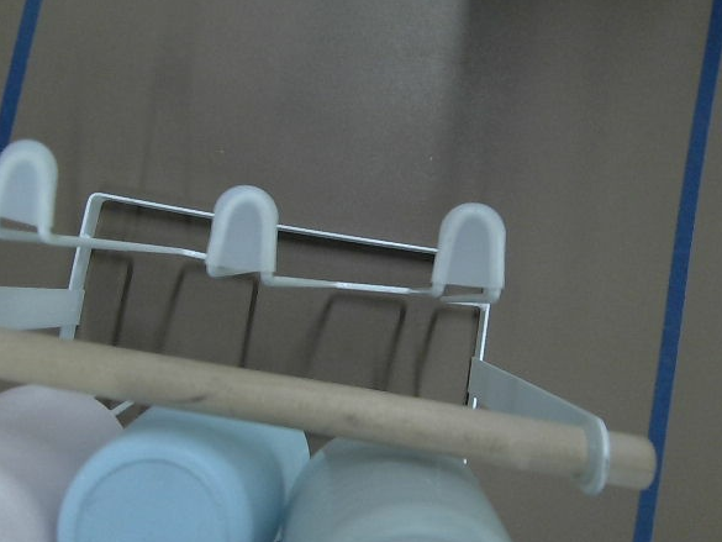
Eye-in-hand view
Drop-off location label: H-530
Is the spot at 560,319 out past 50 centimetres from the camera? no
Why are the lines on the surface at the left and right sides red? Those lines are actually blue, not red.
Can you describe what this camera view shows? A pale wire rack with rounded, plastic-covered prongs sits on a brownish-grey surface, with a wooden rod running across it. Below the rod are rounded objects that look like upside-down cups, in pale pink, light blue and a pale greenish shade. Blue lines run along the surface on the left and right.
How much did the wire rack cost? Can't tell from the photo.
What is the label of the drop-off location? H-530
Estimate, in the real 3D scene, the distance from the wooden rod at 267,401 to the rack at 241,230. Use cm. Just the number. 5
